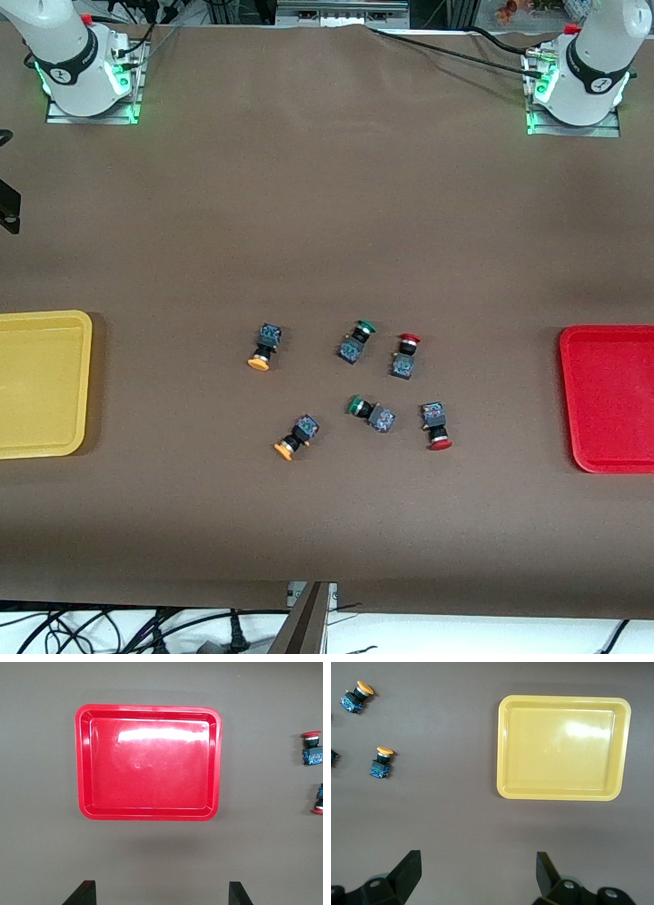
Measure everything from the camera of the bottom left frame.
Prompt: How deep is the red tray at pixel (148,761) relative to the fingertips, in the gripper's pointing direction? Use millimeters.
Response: around 396 mm

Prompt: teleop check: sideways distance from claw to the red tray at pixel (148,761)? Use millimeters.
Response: left: 61 mm

